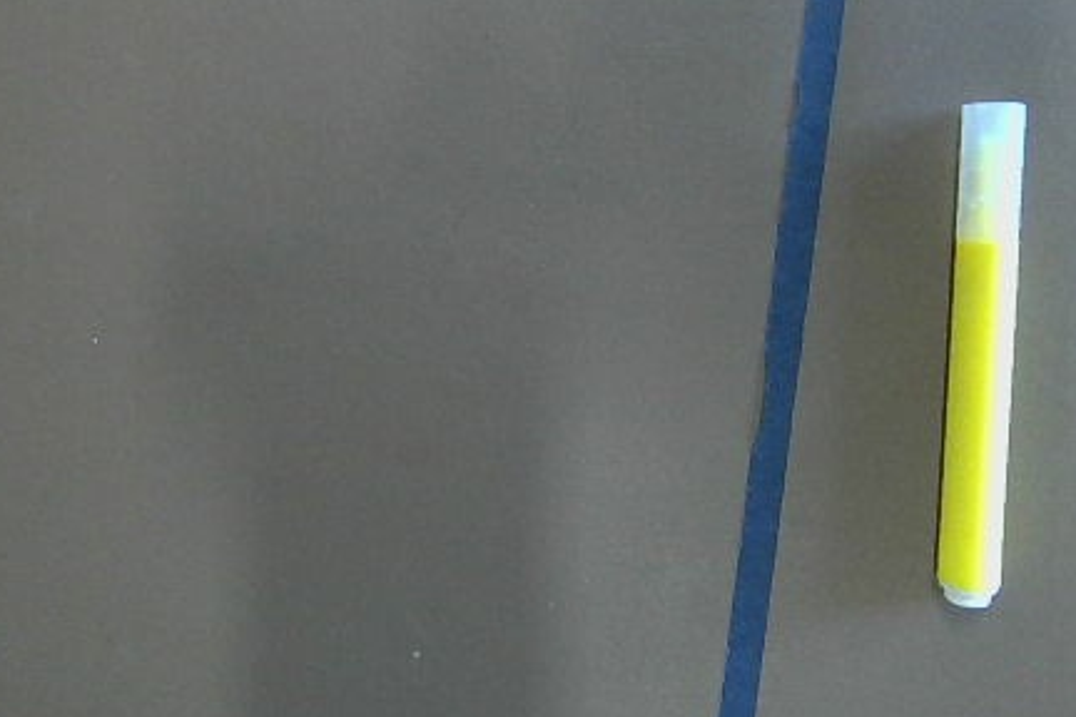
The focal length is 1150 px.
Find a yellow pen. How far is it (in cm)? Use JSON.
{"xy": [992, 128], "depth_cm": 29.4}
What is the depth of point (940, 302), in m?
0.31
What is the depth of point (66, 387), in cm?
34.1
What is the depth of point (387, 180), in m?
0.32
